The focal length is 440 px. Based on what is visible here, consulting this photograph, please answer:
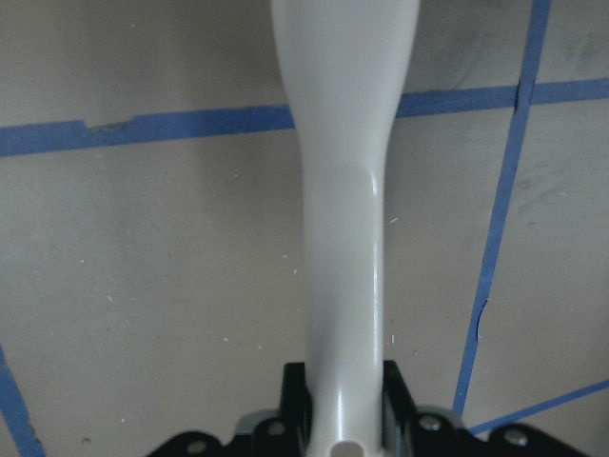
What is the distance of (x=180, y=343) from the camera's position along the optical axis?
20.5 centimetres

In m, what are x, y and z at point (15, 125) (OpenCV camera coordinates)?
(-0.096, -0.035, 0.146)

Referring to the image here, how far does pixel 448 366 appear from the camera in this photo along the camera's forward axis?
0.917ft

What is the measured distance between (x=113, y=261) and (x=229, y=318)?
0.06 meters

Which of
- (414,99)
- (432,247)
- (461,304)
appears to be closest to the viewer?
(414,99)

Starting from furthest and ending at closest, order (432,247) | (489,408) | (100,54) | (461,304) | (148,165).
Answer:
(489,408) → (461,304) → (432,247) → (148,165) → (100,54)

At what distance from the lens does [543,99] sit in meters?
0.21

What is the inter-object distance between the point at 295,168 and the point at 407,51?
0.08 meters

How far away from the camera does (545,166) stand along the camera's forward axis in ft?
0.76

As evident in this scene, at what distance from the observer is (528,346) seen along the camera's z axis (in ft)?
0.98

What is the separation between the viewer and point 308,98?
0.378 ft

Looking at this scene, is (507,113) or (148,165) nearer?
(148,165)

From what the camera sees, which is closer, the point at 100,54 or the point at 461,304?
the point at 100,54

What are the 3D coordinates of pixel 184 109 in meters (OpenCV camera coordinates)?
(-0.044, -0.044, 0.162)

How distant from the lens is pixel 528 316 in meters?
0.28

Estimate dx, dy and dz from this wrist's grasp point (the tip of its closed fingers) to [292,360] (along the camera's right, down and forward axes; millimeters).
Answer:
(-19, 11, 73)

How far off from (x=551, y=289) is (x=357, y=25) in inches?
9.49

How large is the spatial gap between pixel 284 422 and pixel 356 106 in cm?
8.4

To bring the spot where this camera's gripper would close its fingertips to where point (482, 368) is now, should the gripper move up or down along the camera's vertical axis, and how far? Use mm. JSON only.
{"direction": "down", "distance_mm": 35}

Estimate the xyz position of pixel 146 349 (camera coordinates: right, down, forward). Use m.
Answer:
(-0.073, 0.055, 0.201)

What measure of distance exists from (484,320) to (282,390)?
17.9cm

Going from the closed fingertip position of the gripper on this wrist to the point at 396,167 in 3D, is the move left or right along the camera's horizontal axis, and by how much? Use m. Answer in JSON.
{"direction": "right", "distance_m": 0.029}

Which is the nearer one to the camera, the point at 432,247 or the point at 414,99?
the point at 414,99

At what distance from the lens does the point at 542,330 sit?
0.30m

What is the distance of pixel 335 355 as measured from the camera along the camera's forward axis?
127 millimetres

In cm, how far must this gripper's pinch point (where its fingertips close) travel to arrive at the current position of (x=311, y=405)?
2.8

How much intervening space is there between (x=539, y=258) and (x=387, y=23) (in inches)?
8.13
